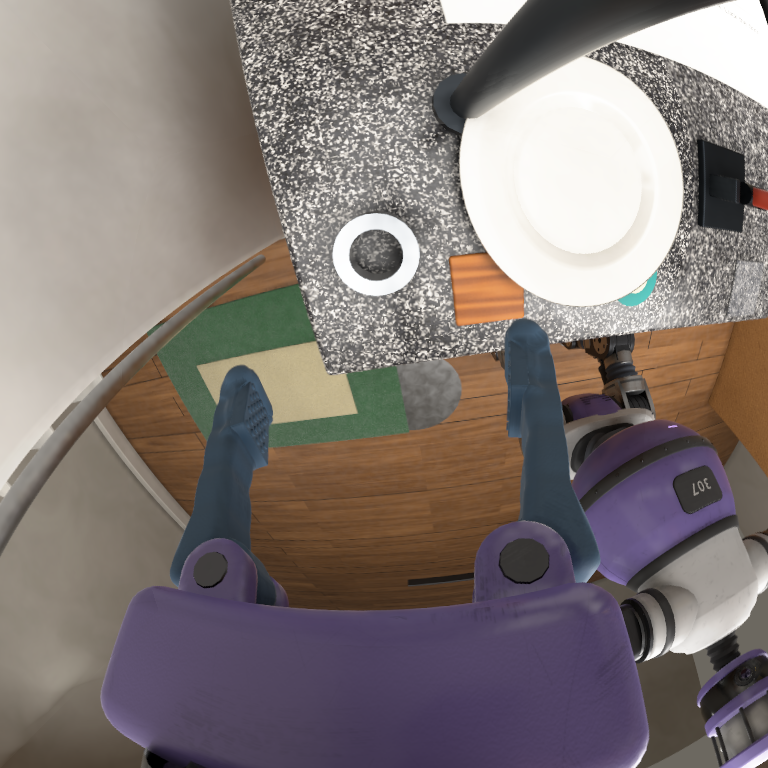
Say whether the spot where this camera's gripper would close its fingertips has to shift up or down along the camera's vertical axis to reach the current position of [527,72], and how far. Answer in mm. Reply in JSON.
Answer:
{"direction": "up", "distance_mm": 135}

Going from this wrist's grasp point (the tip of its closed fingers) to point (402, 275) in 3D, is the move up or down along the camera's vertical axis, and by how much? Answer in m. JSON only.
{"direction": "up", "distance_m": 0.091}

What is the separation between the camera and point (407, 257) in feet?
0.910

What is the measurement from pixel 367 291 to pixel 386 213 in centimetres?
7.3

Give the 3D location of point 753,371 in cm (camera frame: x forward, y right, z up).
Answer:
(104.9, 209.6, 7.1)

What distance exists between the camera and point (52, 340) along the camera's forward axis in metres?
0.224

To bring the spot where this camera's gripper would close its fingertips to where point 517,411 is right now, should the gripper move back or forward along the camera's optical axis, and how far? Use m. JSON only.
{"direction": "back", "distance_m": 0.038}

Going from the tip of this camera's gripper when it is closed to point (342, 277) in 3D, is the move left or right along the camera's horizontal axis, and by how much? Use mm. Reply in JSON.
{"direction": "left", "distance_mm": 36}

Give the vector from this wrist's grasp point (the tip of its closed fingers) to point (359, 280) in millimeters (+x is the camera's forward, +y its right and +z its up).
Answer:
(155, -20, 87)

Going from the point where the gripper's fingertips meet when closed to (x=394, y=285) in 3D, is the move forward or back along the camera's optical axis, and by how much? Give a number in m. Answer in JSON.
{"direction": "forward", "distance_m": 0.157}

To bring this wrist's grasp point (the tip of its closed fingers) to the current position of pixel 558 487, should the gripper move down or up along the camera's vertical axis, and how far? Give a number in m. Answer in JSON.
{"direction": "down", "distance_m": 0.028}

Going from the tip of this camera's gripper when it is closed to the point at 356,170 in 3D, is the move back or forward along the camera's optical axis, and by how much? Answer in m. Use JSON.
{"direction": "forward", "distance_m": 0.120}

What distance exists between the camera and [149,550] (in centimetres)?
178.9

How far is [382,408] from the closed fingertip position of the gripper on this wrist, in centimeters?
140.6

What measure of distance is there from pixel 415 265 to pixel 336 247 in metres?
0.071

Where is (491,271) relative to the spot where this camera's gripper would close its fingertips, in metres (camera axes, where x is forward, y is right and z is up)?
(0.165, 0.106, 0.103)

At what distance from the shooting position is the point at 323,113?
0.223 metres

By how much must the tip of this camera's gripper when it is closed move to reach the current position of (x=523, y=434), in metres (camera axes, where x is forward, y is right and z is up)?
(-0.045, 0.043, -0.021)

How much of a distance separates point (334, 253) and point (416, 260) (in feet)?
0.237

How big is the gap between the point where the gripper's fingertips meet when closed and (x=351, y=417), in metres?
1.454
